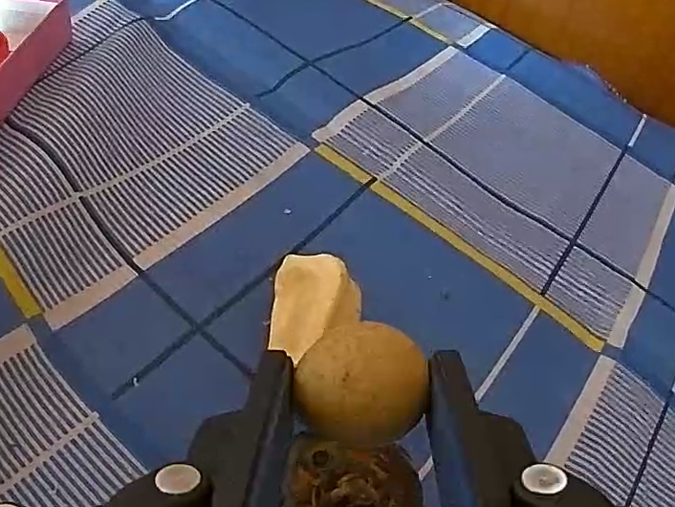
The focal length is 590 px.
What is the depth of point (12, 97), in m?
0.250
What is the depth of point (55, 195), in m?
0.215
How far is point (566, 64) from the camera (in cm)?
40.4
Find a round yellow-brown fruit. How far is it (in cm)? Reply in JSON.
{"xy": [362, 381], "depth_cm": 10.7}
